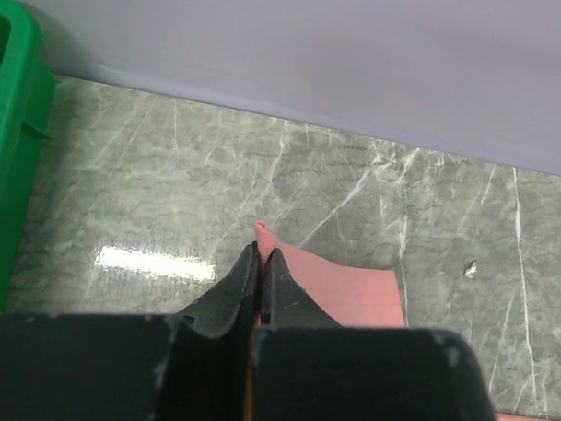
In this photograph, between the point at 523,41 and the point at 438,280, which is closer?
the point at 523,41

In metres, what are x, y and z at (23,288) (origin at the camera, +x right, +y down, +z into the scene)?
(-0.170, 0.052, 0.236)

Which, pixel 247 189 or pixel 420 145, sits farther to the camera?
pixel 420 145

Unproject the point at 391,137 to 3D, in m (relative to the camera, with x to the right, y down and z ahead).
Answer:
(0.087, -0.057, 0.285)

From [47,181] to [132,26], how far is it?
0.122m

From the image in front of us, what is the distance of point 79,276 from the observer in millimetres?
242

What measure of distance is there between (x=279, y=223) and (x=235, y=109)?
0.093m

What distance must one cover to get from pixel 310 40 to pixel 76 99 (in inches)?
6.90

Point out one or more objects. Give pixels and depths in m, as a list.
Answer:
- green tray (11, 155): 0.196 m

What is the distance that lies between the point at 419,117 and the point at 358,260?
11.1 cm

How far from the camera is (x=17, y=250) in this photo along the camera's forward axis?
23.7cm

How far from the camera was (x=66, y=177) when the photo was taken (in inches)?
9.83

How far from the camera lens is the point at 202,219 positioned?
25.7 cm

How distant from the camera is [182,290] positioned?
249 mm

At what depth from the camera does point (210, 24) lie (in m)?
0.195

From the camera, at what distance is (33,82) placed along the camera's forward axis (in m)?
0.222

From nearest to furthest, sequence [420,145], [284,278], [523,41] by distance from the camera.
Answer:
[284,278]
[523,41]
[420,145]

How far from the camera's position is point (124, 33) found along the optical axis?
21.6cm
